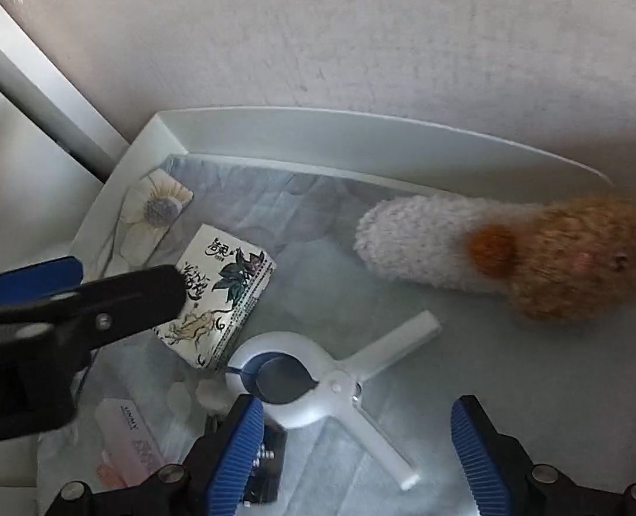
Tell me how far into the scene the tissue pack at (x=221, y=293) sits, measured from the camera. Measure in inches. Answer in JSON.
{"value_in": 6.1}
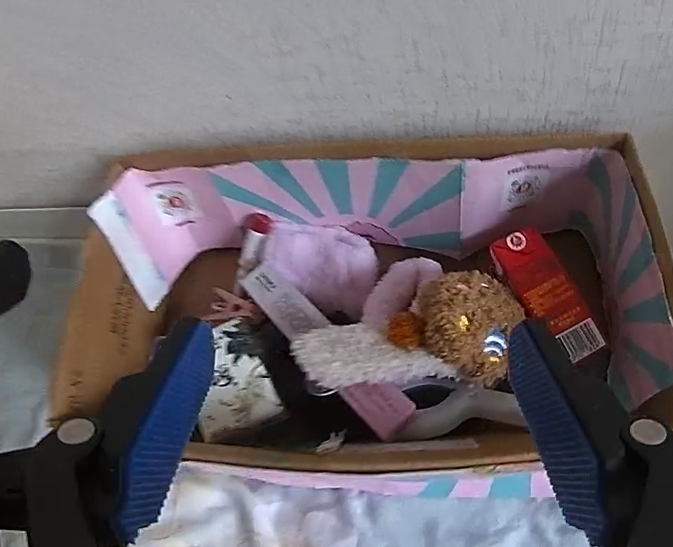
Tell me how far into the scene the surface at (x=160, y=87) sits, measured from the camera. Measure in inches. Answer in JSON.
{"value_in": 10.9}
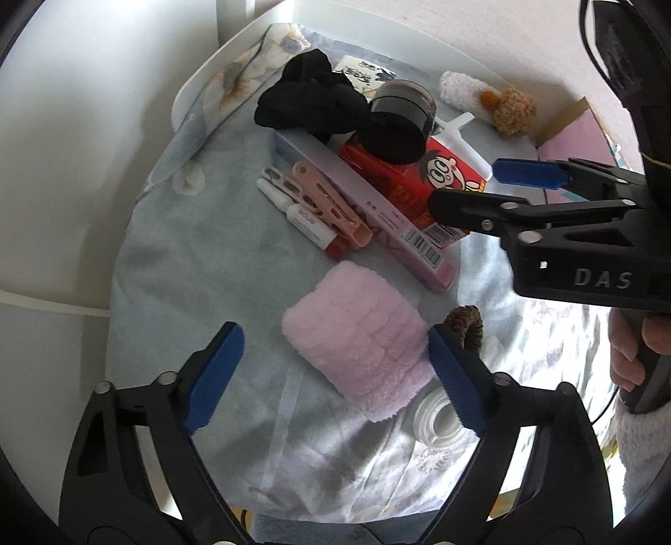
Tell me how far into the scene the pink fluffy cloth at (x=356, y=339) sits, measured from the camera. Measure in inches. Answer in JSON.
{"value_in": 4.1}
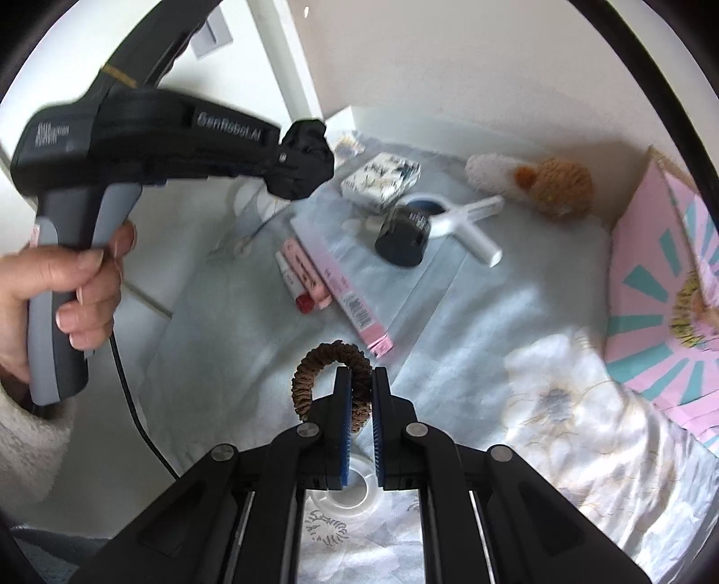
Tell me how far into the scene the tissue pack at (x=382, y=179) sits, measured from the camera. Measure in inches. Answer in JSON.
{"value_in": 8.4}
